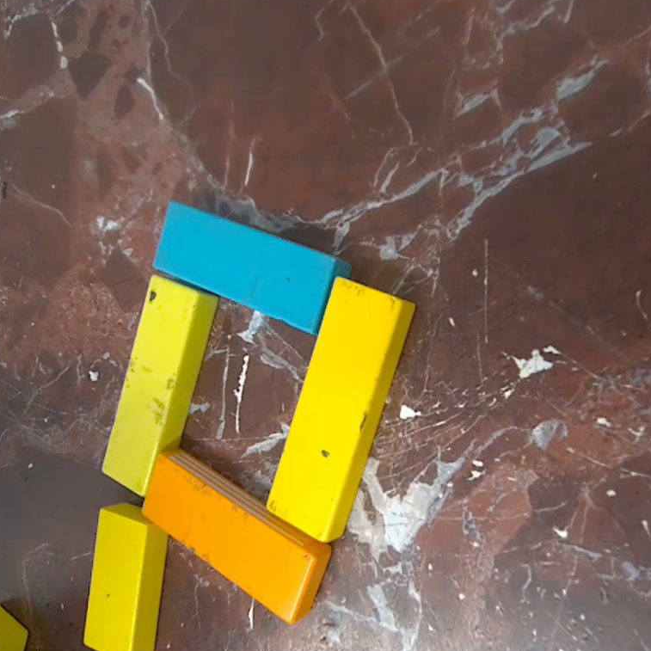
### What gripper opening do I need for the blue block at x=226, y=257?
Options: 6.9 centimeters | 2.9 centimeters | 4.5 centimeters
2.9 centimeters

